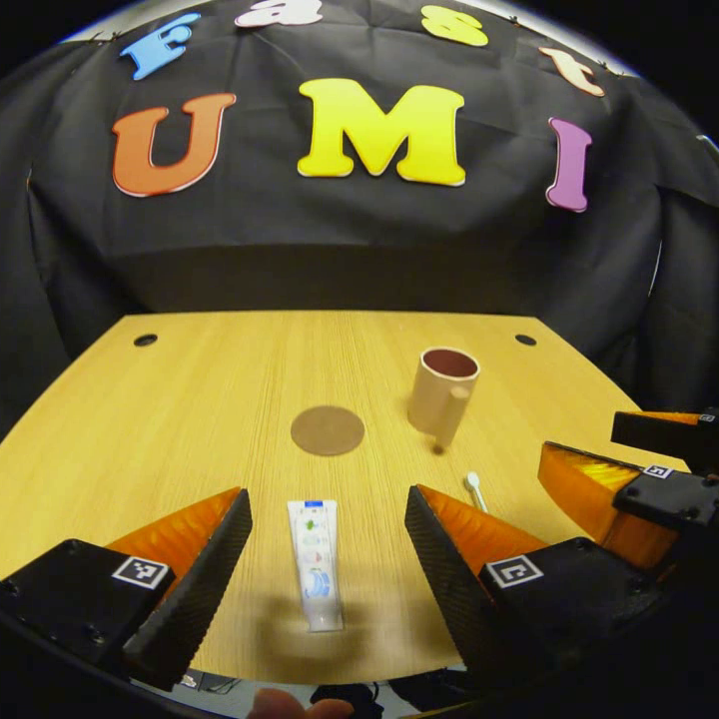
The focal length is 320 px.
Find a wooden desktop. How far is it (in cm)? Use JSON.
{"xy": [167, 419], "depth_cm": 37.8}
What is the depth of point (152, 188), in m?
0.48
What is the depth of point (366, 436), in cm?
37.5
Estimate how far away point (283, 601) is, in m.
0.20
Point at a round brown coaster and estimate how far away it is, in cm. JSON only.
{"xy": [328, 430], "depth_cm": 37.9}
